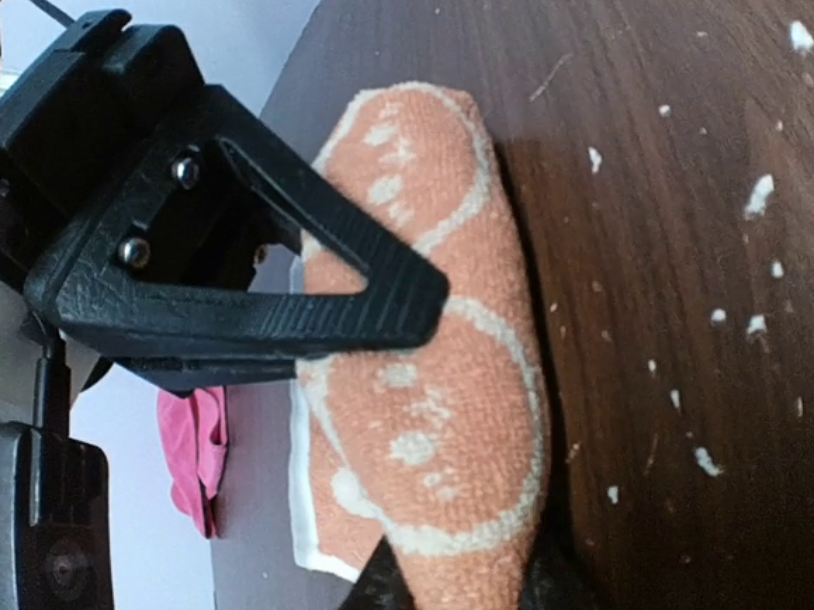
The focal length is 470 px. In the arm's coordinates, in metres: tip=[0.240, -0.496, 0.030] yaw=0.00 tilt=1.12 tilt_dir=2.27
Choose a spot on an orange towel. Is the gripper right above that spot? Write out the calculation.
Orange towel: pixel (426, 449)
Where the gripper would land: (519, 524)
Gap right in the picture ≈ 0.016 m, ignoring height (the point only appears left of the landing spot because of the viewpoint)
Gap up in the picture ≈ 0.018 m
Picture right, in the arm's axes = (cos(yaw), sin(yaw)) = (cos(0.00), sin(0.00)) = (1.000, 0.000)
Picture up, in the arm's axes = (-sin(yaw), cos(yaw)) = (0.000, 1.000)
Move = gap right × picture right + gap up × picture up = 0.016 × (1.000, 0.000) + 0.018 × (0.000, 1.000) = (0.016, 0.018) m
New position = tip + move = (0.240, -0.496) + (0.016, 0.018) = (0.256, -0.478) m
Distance to move = √(0.016² + 0.018²) = 0.024 m
Lined up (within 0.02 m)? 0.024 ≥ 0.02, so no
